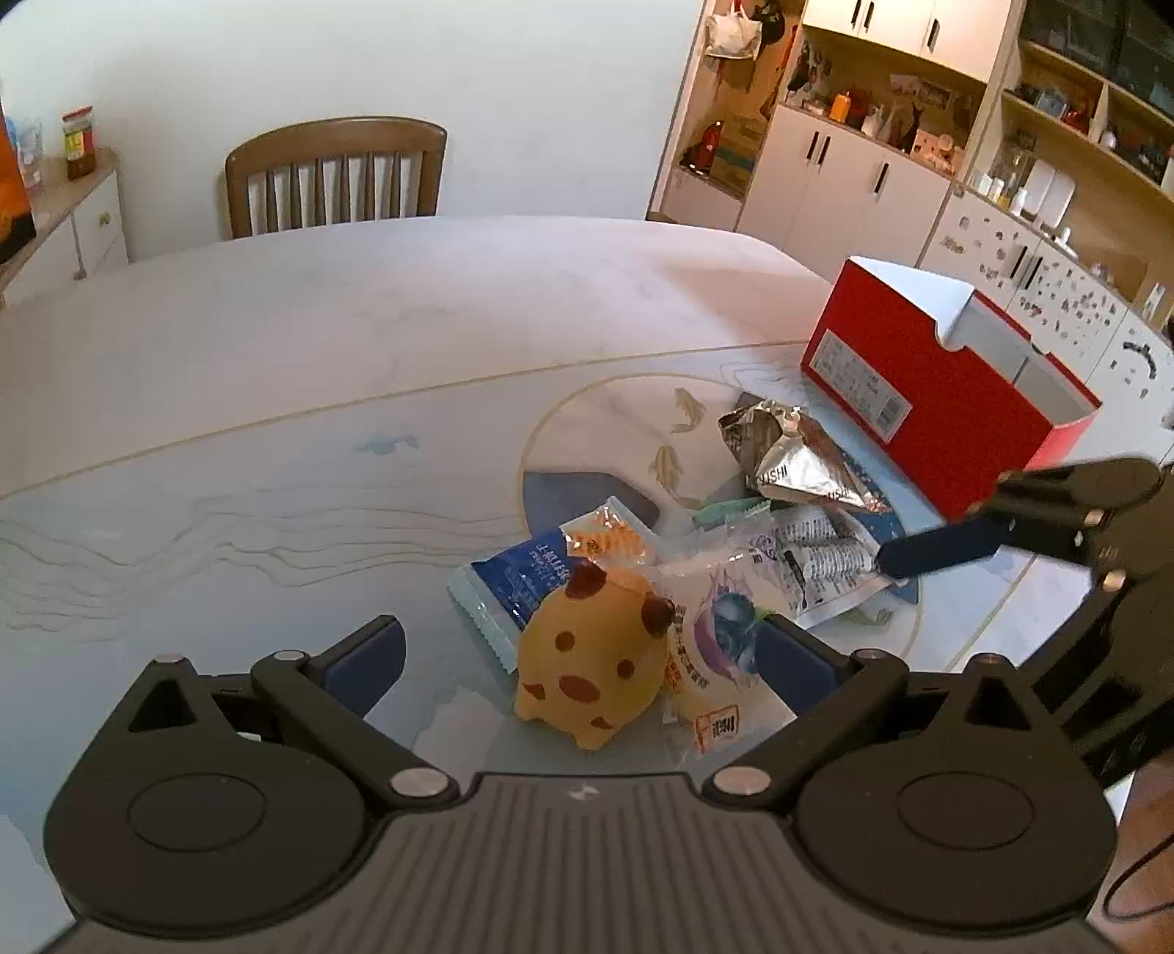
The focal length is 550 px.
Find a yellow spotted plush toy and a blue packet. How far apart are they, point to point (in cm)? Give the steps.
Yellow spotted plush toy: pixel (591, 665), depth: about 16.1 cm
Blue packet: pixel (525, 580), depth: about 23.1 cm
Difference in the image plane: about 3.0 cm
Depth difference = 23.1 - 16.1 = 7.0 cm
Distance = sqrt(difference in the image plane^2 + depth difference^2) = sqrt(3.0^2 + 7.0^2) = 7.6 cm
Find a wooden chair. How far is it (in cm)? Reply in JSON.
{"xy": [334, 177], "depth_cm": 94.5}
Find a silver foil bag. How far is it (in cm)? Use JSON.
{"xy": [789, 459], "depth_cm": 27.2}
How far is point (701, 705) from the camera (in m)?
0.19
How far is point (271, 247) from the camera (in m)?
0.46
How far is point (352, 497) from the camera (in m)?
0.27
